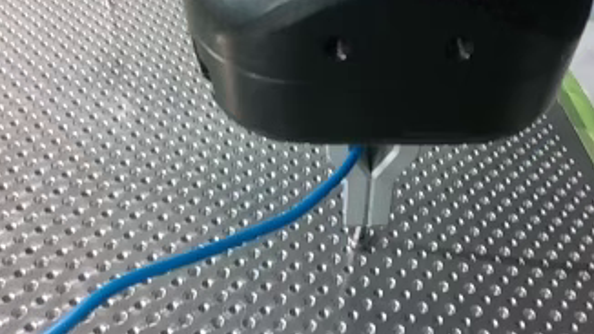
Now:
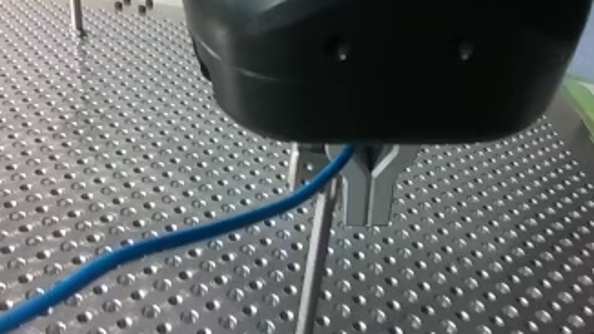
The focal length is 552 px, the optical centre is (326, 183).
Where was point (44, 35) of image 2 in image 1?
out of view
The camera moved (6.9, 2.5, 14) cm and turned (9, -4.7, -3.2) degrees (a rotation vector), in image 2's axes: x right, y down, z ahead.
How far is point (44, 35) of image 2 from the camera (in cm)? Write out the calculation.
Match in image 1: out of view, so can't triangulate
Depth by eye ≈ 59.1 cm
